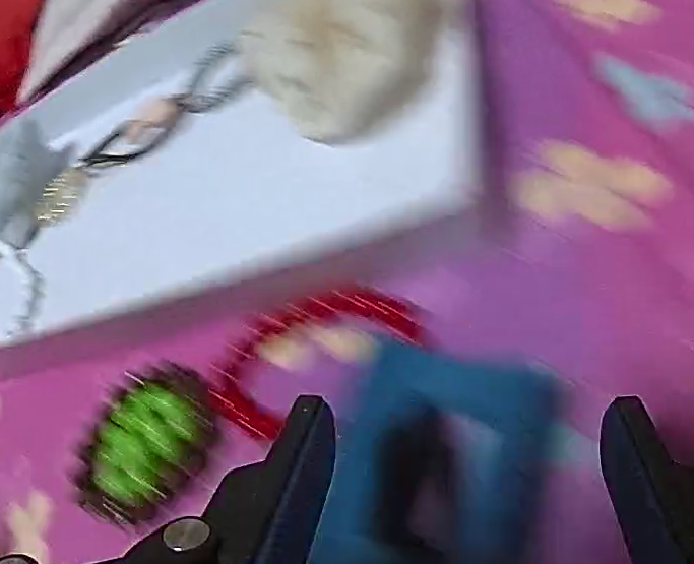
Please tell me the depth of the spot at column 163, row 122 as seen from the camera. Use centimeters. Roughly is fine. Answer: about 34 cm
Please tell me the depth of the spot at column 203, row 492 as seen from the camera. Use centimeters. Roughly is fine. Answer: about 20 cm
Please tell me the depth of the spot at column 244, row 295 as seen from the camera. Use centimeters. Roughly is fine. Answer: about 21 cm
Please tell me the depth of the spot at column 121, row 393 as seen from the camera. Use centimeters. Roughly is fine. Answer: about 23 cm
Please tell me the depth of the spot at column 312, row 512 as seen from the camera. Use centimeters. Roughly is fine. Answer: about 10 cm
Please tell me the depth of the spot at column 484, row 384 as seen from the camera. Use centimeters. Roughly is fine. Answer: about 15 cm
how far away is the spot at column 400, row 265 from the spot at column 244, row 295
Use centimeters. Roughly is fine. Answer: about 5 cm
Would the spot at column 400, row 265 be more than 27 cm from the camera in this shot? Return a boolean. Answer: false
